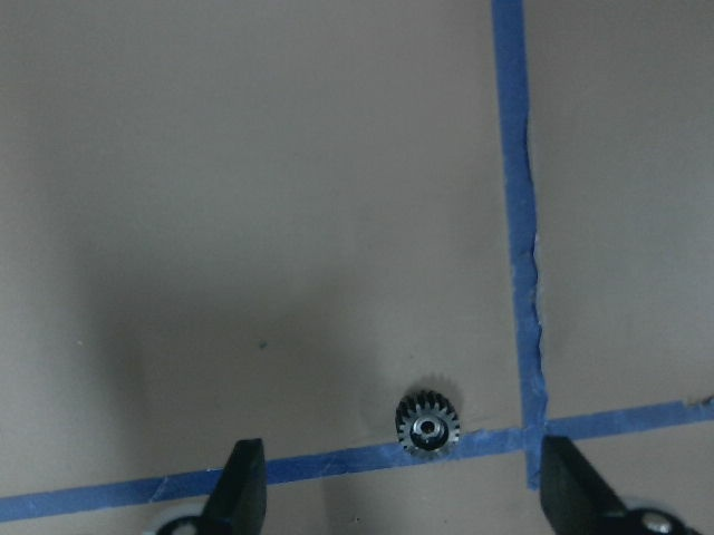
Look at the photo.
gripper centering move for the bearing gear seen at (426, 421):
1.1 centimeters right and 0.2 centimeters up
